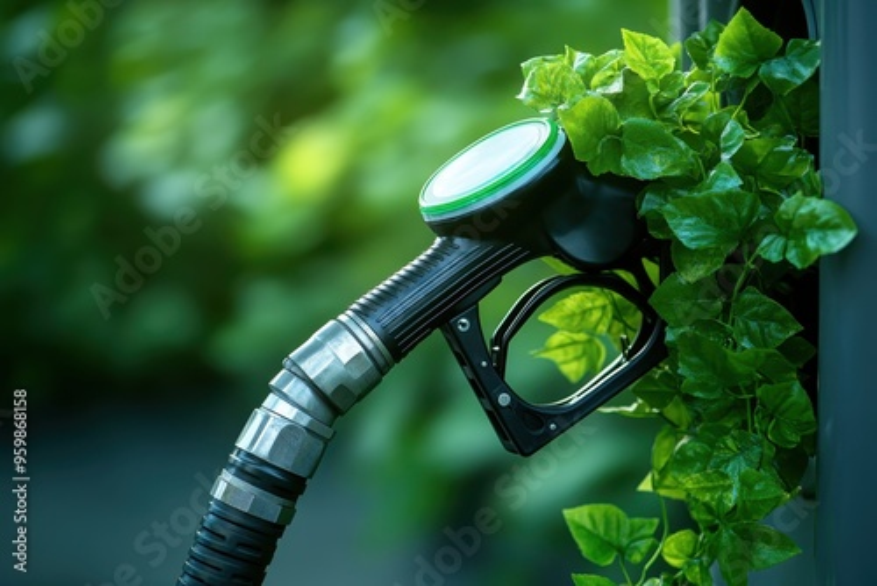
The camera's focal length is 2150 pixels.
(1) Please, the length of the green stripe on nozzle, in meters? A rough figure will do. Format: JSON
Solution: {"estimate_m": 0.1}
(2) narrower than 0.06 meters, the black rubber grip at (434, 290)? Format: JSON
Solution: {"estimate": true}
